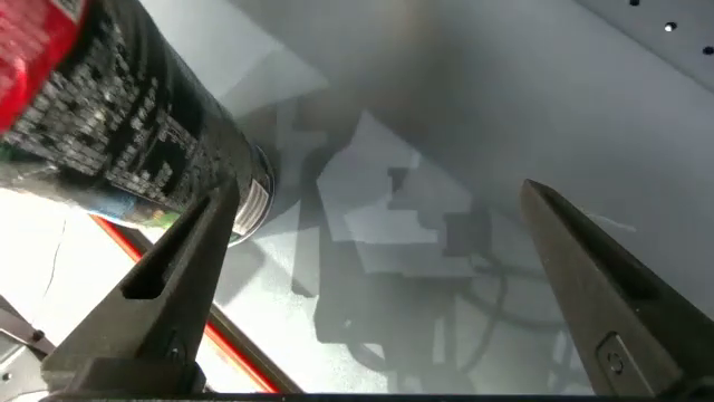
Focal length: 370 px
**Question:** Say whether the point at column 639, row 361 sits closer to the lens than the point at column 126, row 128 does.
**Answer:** yes

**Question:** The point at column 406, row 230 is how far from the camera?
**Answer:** 217 mm

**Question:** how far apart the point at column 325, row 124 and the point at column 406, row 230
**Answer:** 84 mm

